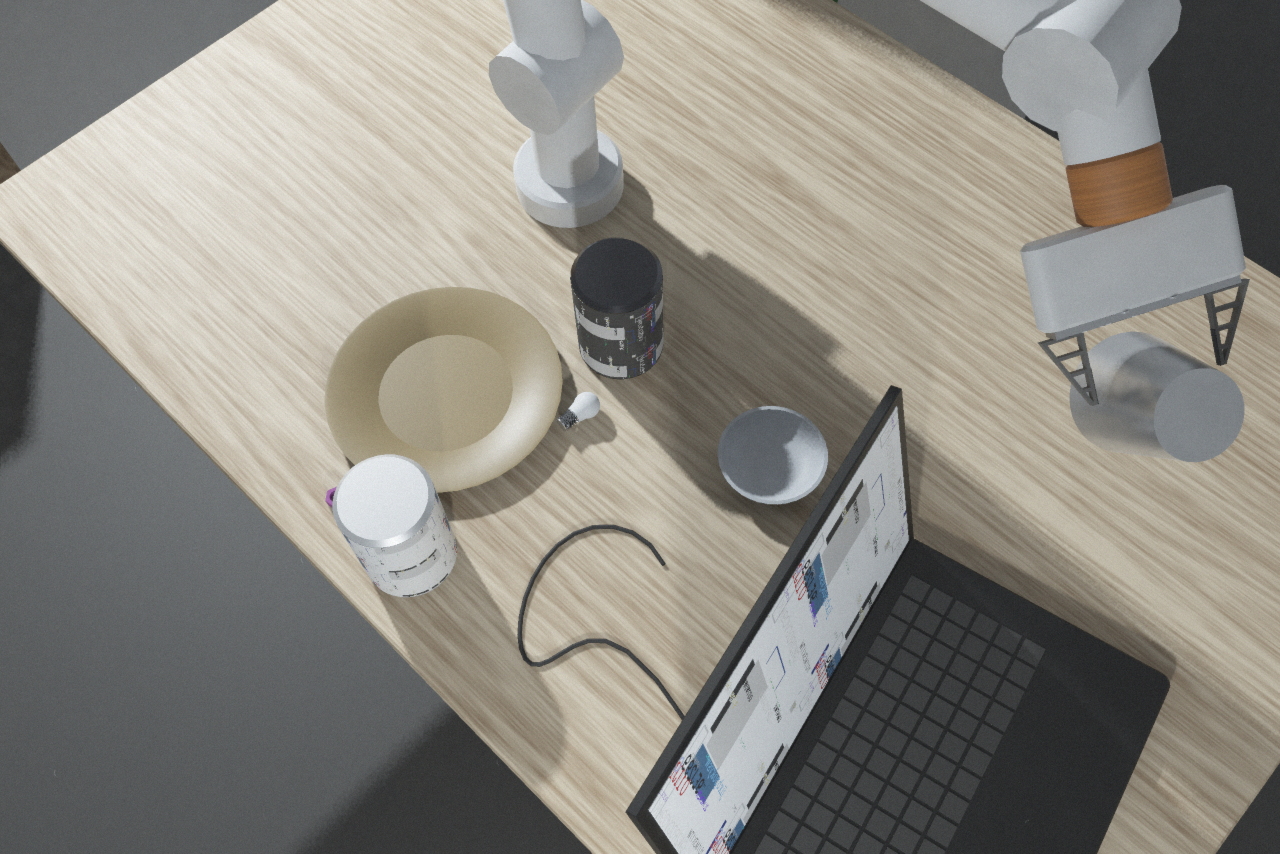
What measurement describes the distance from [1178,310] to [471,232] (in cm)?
63.8

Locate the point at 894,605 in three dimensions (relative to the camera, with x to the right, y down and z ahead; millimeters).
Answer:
(195, 137, 912)

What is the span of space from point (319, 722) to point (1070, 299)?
1.094 meters

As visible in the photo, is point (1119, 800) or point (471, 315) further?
point (471, 315)

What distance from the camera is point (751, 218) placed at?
1105mm

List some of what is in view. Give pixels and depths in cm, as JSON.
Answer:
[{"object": "bowl", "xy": [772, 455], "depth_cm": 98.4}, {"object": "can", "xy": [618, 307], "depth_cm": 93.0}]

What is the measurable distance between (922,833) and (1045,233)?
0.556 metres

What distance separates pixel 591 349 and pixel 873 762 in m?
0.396

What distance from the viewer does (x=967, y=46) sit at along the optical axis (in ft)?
5.620

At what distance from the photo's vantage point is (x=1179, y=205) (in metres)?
0.767

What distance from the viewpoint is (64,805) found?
1.455 meters

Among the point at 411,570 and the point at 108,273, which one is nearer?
the point at 411,570

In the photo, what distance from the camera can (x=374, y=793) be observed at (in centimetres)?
145.3

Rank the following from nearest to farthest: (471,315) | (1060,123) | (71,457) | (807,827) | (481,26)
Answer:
(1060,123) → (807,827) → (471,315) → (481,26) → (71,457)

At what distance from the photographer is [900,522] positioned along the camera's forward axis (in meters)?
0.890

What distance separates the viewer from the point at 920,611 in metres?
0.909

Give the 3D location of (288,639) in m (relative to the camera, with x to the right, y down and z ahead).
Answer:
(-0.458, 0.277, 1.548)

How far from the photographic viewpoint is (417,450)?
992mm
